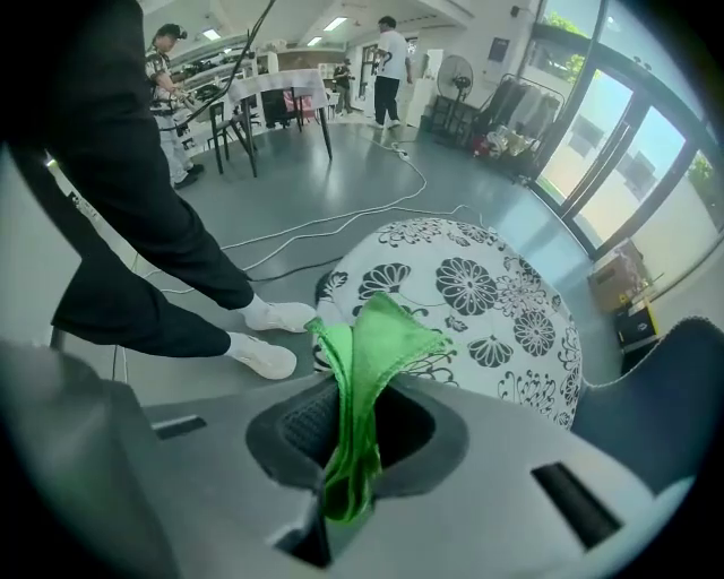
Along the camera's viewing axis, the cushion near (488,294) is 0.20 meters out.
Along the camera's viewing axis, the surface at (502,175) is 1.68 meters out.
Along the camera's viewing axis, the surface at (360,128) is 1.89 meters out.
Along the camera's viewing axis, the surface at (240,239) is 0.75 meters out.
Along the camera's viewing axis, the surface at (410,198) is 1.02 meters out.
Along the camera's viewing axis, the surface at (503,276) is 0.21 meters out.
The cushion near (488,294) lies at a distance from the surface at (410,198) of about 1.02 meters.
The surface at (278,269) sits 0.68 meters from the camera.
